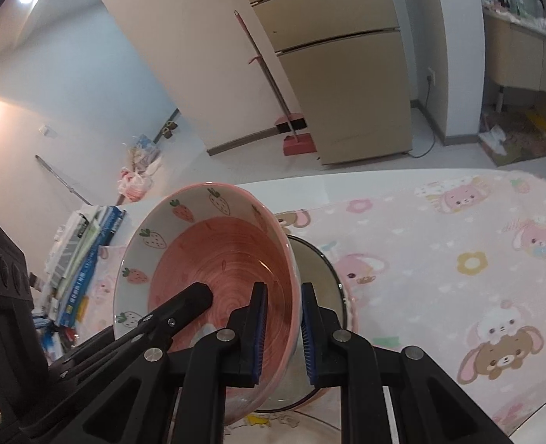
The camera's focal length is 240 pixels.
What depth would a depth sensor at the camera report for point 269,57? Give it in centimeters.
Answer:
102.0
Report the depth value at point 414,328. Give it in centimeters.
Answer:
15.6
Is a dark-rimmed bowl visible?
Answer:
yep
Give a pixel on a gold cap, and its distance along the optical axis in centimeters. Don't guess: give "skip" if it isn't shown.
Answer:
skip
